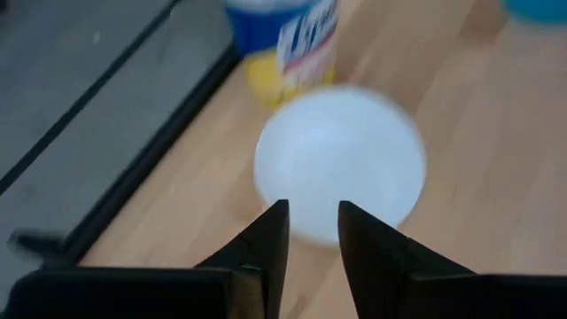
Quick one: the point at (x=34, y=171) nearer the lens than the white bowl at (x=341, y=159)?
no
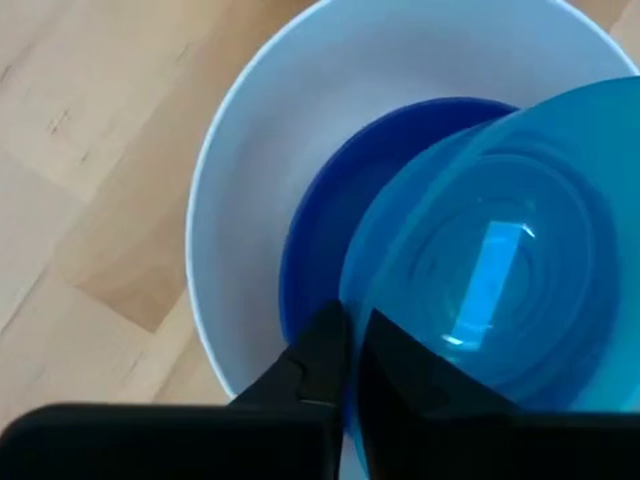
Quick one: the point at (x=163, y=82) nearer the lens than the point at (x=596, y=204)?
no
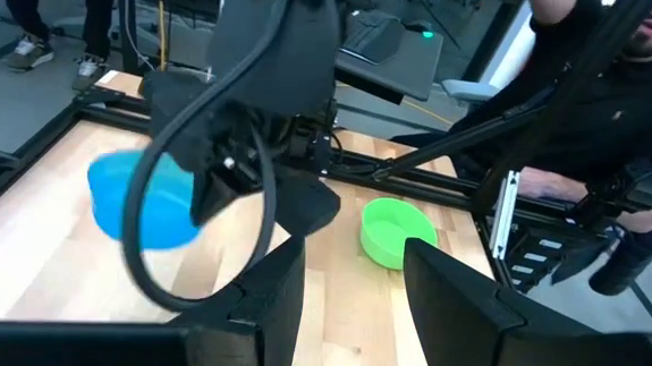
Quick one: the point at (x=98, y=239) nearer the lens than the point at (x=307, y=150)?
yes
